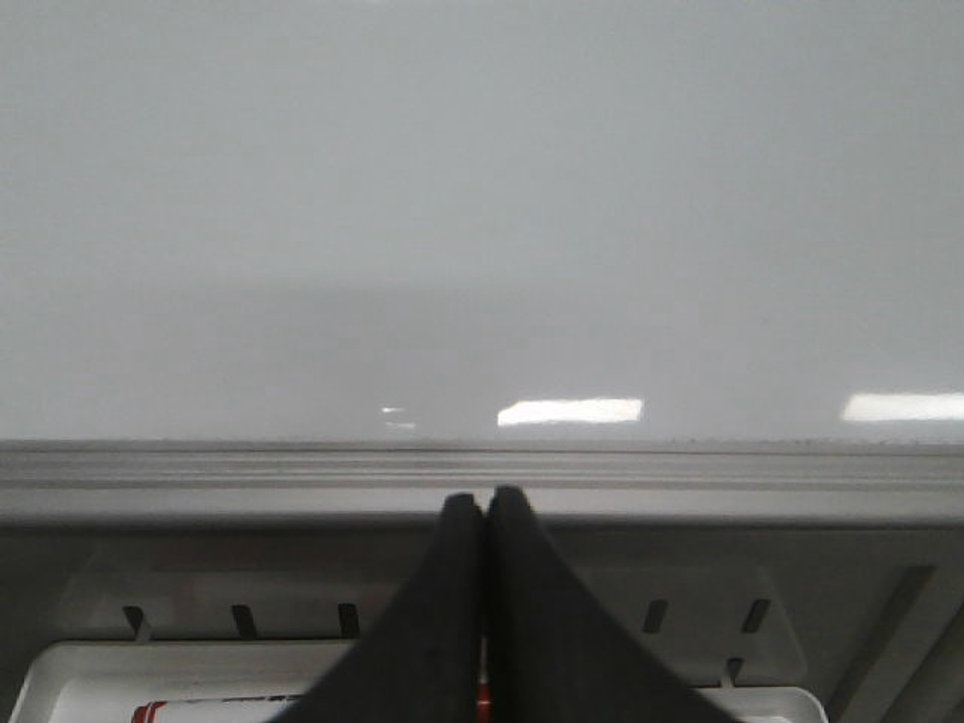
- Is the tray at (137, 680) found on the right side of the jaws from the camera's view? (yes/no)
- no
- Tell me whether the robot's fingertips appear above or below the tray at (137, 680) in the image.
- above
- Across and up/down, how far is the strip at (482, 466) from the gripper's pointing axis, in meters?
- 0.001 m to the left, then 0.022 m down
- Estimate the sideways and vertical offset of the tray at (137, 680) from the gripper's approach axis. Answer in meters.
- 0.137 m to the left, then 0.156 m down
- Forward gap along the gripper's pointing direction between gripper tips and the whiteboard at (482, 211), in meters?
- around 0.104 m
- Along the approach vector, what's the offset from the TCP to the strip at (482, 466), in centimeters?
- around 6.3 cm
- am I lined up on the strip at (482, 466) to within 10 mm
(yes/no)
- no
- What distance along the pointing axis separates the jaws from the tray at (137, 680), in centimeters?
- around 13.2 cm
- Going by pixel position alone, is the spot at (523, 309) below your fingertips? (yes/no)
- no
